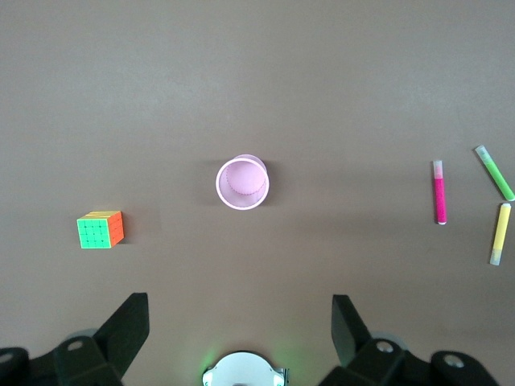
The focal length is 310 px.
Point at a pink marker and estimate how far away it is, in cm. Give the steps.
Pixel: (437, 164)
Endpoints: (437, 160), (442, 224)
Span in the image = √((442 − 437)² + (224 − 160)²) = 64 px
Actual span ≈ 13.1 cm
Distance from the camera = focal length × actual span / span in the image = 310 × 13.1 / 64 = 63.5 cm
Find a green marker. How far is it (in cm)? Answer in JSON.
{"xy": [481, 152], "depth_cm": 59.7}
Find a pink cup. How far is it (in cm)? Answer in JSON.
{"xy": [242, 178], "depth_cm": 61.9}
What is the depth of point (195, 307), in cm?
69.2
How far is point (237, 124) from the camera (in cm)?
60.6
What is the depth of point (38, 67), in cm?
59.6
